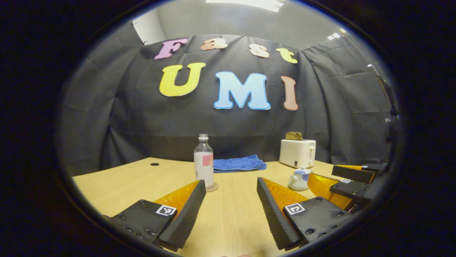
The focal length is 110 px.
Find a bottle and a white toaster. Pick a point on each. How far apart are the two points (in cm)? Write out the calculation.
Bottle: pixel (203, 152), depth: about 34.2 cm
White toaster: pixel (296, 149), depth: about 53.1 cm
Difference in the image plane: about 45.1 cm
Depth difference = 53.1 - 34.2 = 18.9 cm
Straight-line distance = sqrt(difference in the image plane^2 + depth difference^2) = sqrt(45.1^2 + 18.9^2) = 48.9 cm
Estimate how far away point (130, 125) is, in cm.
65.6
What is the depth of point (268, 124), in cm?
73.2
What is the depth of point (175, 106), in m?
0.70
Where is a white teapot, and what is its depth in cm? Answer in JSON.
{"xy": [300, 177], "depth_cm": 28.6}
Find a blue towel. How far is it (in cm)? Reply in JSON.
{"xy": [246, 163], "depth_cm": 61.5}
